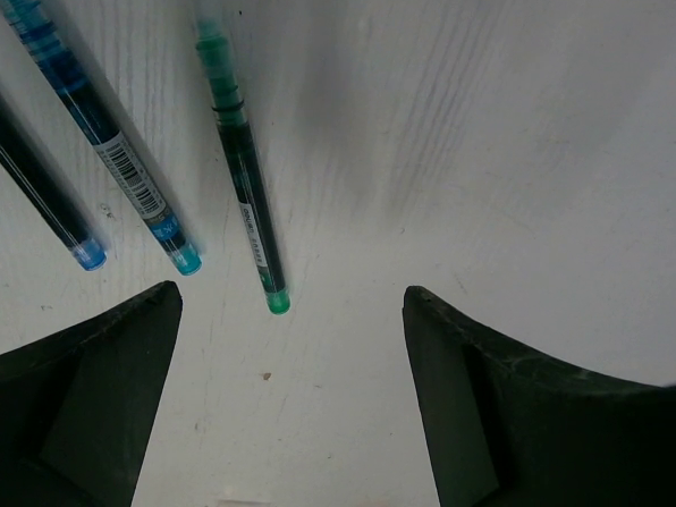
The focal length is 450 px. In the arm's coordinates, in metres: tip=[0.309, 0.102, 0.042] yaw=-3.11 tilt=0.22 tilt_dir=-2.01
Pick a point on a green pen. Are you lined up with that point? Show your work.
Green pen: pixel (213, 47)
Spot straight below the gripper: (283, 236)
Offset right in the image: about -0.017 m
Offset up in the image: about 0.072 m
Image right, in the arm's axes = (cos(yaw), sin(yaw)) = (cos(-3.11), sin(-3.11)) = (-1.000, -0.032)
Image up, in the arm's axes = (-sin(yaw), cos(yaw)) = (0.032, -1.000)
Move = offset right * image right + offset up * image up = -0.017 * (-1.000, -0.032) + 0.072 * (0.032, -1.000) = (0.019, -0.071) m
Target = tip + move = (0.309, 0.102) + (0.019, -0.071) = (0.328, 0.031) m
Length of the move = sqrt(0.019^2 + (-0.071)^2) = 0.073 m
Lined up (within 0.02 m)? 0.073 >= 0.02, so no
